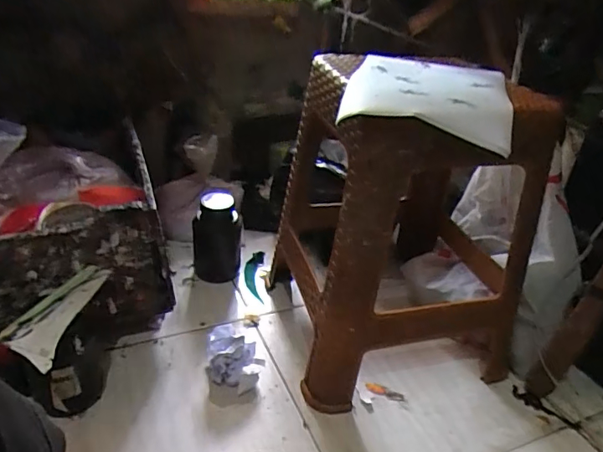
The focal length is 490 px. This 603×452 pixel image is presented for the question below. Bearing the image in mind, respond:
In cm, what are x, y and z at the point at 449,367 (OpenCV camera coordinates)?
(26.1, 25.0, 86.3)

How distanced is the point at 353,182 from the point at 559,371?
19.95 inches

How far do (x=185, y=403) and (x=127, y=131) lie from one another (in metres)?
0.621

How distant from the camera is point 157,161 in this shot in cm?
129.8

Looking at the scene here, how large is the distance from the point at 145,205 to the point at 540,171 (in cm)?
56.6

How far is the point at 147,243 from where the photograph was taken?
763 mm

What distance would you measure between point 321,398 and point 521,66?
0.647 metres

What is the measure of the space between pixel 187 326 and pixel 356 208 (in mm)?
436

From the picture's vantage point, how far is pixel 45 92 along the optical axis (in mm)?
1141

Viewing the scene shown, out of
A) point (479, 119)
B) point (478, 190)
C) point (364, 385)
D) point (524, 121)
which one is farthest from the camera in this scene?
point (478, 190)

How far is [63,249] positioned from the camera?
72.3cm

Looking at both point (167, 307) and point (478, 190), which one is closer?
point (167, 307)

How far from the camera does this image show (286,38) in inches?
55.38

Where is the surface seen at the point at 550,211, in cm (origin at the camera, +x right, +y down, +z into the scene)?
(41.0, -2.4, 80.7)

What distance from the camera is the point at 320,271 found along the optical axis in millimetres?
1095

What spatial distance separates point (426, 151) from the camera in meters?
0.578

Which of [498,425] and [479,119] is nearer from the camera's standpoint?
[479,119]

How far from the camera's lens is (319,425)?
0.745 metres

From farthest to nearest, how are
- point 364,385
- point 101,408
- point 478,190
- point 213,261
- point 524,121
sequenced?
point 213,261
point 478,190
point 364,385
point 101,408
point 524,121

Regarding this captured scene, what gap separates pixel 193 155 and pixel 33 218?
45.6cm

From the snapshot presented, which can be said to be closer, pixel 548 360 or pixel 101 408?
pixel 101 408

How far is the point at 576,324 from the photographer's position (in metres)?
0.769

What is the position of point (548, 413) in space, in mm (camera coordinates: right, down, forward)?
(401, 303, 793)
